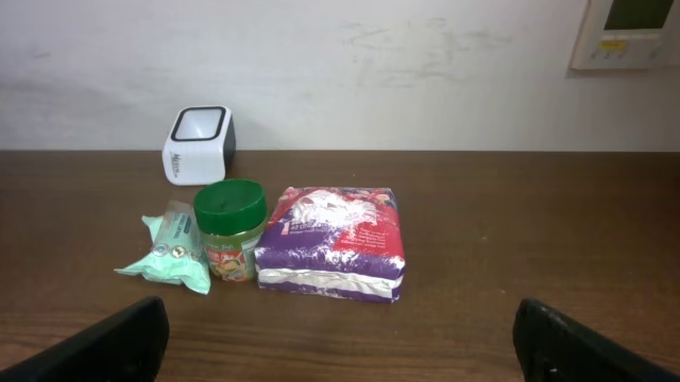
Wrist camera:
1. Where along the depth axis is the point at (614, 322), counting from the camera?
Close to 11.6 inches.
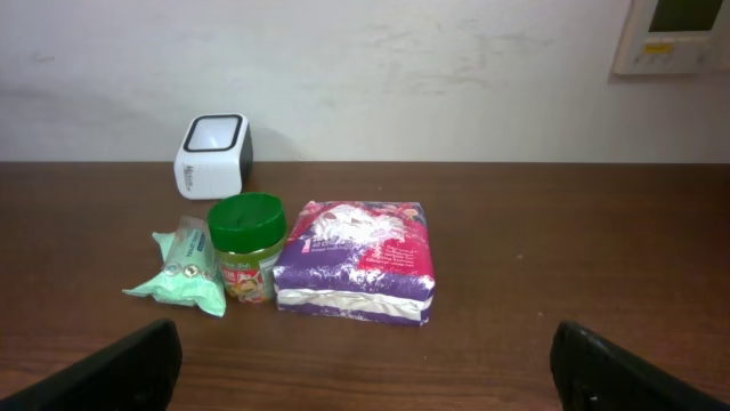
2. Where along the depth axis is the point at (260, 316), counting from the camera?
Close to 13.0 inches.
